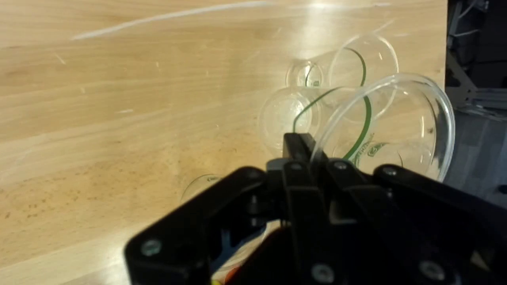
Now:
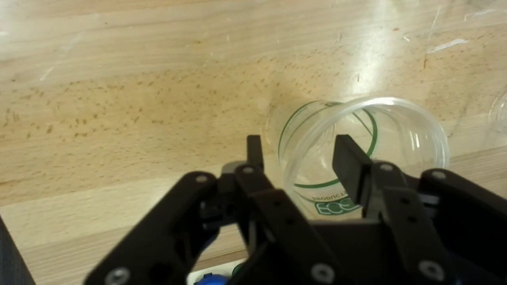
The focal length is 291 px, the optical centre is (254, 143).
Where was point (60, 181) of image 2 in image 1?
[16, 252]
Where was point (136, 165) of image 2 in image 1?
[77, 231]
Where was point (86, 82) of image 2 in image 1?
[36, 179]
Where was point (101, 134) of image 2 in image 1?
[48, 213]
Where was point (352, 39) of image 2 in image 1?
[226, 127]
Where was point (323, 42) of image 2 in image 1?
[207, 131]
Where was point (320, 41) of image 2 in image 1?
[205, 131]
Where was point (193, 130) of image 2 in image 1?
[120, 200]
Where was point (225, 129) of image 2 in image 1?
[144, 196]
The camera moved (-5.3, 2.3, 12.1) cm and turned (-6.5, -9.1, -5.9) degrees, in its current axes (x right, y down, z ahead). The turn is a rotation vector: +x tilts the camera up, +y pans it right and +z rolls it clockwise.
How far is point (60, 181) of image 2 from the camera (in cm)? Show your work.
In image 1: (16, 252)
Lens distortion: small
Without the rotation = (16, 252) rotated by (6.5, 9.1, 5.9) degrees = (83, 187)
Shift in x = 83 − 60 = 23 px
Pixels from centre = 83 − 254 = -171 px
Depth = (focal length × move right − pixels from centre × move ahead) / shift = (291 × (-5.3) − (-171) × 12.1) / 23 = (-1542.3 − (-2069.1)) / 23 = 526.8 / 23 = 22.9 cm
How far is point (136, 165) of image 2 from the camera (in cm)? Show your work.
In image 1: (77, 231)
Lens distortion: small
Without the rotation = (77, 231) rotated by (6.5, 9.1, 5.9) degrees = (133, 176)
Shift in y = 176 − 165 = 11 px
Pixels from centre = 176 − 143 = 33 px
Depth = (focal length × move down − pixels from centre × move ahead) / shift = (291 × 2.3 − 33 × 12.1) / 11 = (669.3 − 399.3) / 11 = 270 / 11 = 24.5 cm
